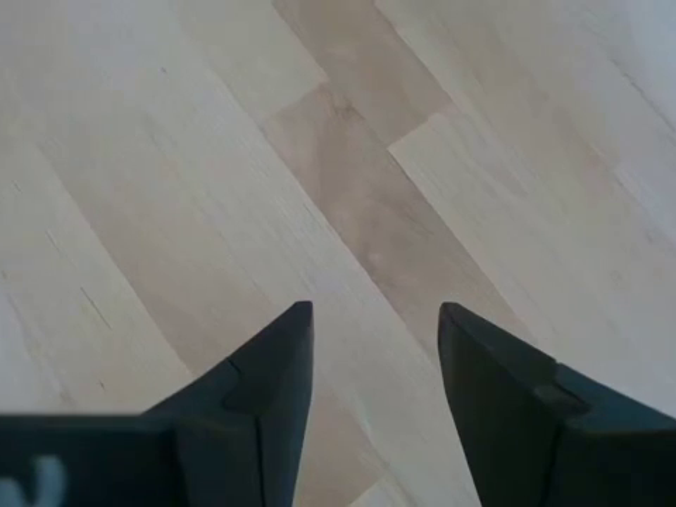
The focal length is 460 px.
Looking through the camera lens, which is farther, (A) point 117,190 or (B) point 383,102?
(B) point 383,102

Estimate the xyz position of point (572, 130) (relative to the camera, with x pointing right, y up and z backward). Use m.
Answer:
(0.128, 0.067, -0.248)

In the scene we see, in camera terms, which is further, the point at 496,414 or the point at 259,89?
the point at 259,89

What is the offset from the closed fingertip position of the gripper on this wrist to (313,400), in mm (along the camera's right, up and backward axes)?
(-21, -48, -97)

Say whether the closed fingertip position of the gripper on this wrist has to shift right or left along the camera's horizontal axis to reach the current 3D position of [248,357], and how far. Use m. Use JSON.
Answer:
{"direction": "left", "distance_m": 0.025}

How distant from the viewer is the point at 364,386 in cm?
20.9

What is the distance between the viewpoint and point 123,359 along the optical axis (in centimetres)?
20.2

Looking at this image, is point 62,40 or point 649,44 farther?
point 649,44

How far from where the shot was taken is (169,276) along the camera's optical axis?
0.21m

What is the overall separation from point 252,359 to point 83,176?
0.615ft

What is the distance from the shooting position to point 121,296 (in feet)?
0.68

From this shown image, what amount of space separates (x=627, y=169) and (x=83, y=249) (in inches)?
11.09

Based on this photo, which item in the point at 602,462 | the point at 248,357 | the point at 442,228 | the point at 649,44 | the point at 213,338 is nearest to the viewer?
the point at 602,462

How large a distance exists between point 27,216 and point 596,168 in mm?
288

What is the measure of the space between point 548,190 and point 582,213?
2.1 centimetres

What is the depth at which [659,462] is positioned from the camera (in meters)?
0.04

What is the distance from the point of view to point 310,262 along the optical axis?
219 mm

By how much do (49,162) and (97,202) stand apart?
3.1 centimetres

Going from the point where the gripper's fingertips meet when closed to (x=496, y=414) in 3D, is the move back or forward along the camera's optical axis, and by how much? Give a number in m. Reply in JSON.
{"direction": "back", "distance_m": 0.033}

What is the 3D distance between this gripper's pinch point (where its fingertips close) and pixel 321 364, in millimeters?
107

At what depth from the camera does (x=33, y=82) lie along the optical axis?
223 mm

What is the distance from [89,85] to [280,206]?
0.12 m

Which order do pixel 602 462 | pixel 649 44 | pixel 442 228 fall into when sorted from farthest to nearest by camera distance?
pixel 649 44 → pixel 442 228 → pixel 602 462

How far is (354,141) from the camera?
23.4 centimetres

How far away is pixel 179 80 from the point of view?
0.23 meters

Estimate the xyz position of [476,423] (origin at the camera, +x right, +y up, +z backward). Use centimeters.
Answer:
(2.6, -3.2, -8.5)

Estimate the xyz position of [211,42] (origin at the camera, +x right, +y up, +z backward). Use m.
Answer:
(-0.066, 0.111, -0.237)
